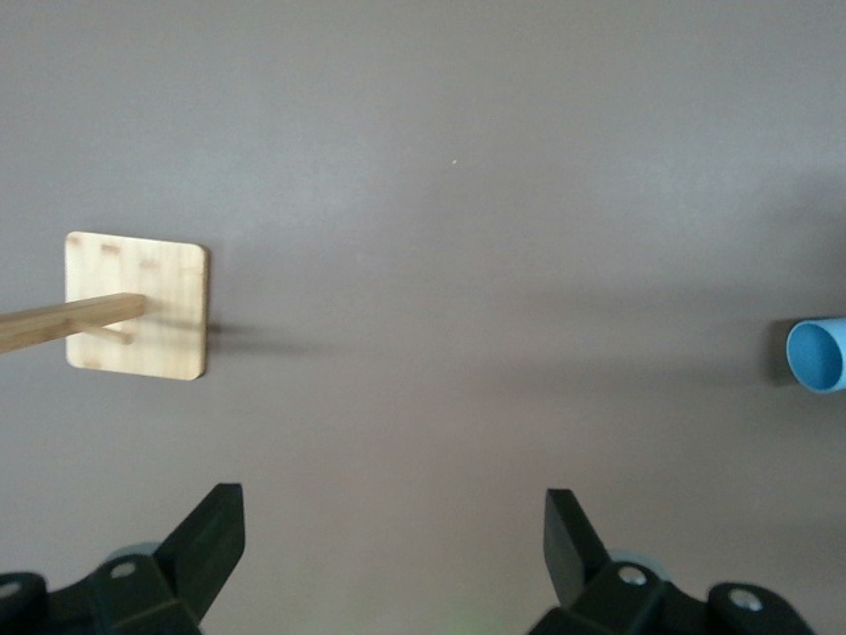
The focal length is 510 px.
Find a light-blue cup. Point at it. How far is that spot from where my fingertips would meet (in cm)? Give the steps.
Where the fingertips would meet: pixel (394, 517), depth: about 16.4 cm
Light-blue cup: pixel (814, 340), depth: about 55.4 cm
Forward = object depth - fingertip depth = 55.4 - 16.4 = 39.0 cm
Right of the fingertips: about 43.4 cm
Down from the fingertips: about -4.3 cm
Straight-line distance = sqrt(forward^2 + right^2 + down^2) = sqrt(39.0^2 + 43.4^2 + (-4.3)^2) = 58.5 cm
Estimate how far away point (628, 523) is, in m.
0.62
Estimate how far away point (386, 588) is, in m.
0.64
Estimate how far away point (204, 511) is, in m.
0.13
